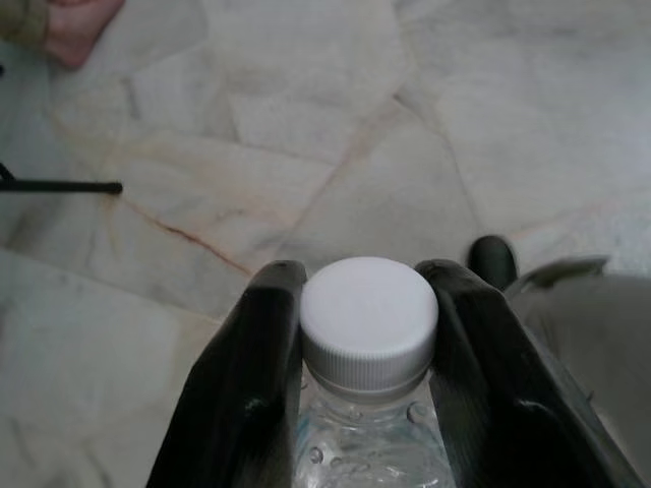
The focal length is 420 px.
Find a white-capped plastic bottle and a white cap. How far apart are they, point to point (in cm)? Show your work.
White-capped plastic bottle: pixel (376, 334), depth ≈ 7.6 cm
White cap: pixel (369, 309), depth ≈ 8.0 cm
Gap across the image ≈ 0.4 cm
Depth gap = 8.0 − 7.6 = 0.4 cm
Straight-line distance = √(gap across the image² + depth gap²) = √(0.4² + 0.4²) = 0.6 cm
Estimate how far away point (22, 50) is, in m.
0.924
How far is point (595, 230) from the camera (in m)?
0.600
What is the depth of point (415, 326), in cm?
7.7
